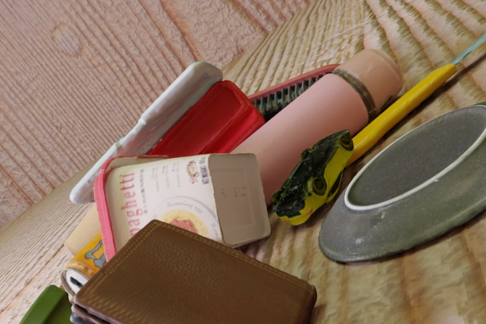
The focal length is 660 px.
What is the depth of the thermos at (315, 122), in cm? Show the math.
Edges: (259, 172), (395, 63)
Actual size parallel to the image plane ≈ 17.5 cm
Size in the image = sqrt((395 - 259)^2 + (172 - 63)^2) = 174 px
Distance from the camera = focal length * actual size / size in the image = 660 * 17.5 / 174 = 66.4 cm
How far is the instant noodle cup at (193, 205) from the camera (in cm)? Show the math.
Edges: (97, 210), (264, 194)
Actual size parallel to the image plane ≈ 14.9 cm
Size in the image = sqrt((264 - 97)^2 + (210 - 194)^2) = 168 px
Distance from the camera = focal length * actual size / size in the image = 660 * 14.9 / 168 = 58.5 cm
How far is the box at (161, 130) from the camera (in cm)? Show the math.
Edges: (73, 203), (213, 65)
Actual size parallel to the image plane ≈ 20.2 cm
Size in the image = sqrt((213 - 73)^2 + (203 - 65)^2) = 197 px
Distance from the camera = focal length * actual size / size in the image = 660 * 20.2 / 197 = 67.7 cm
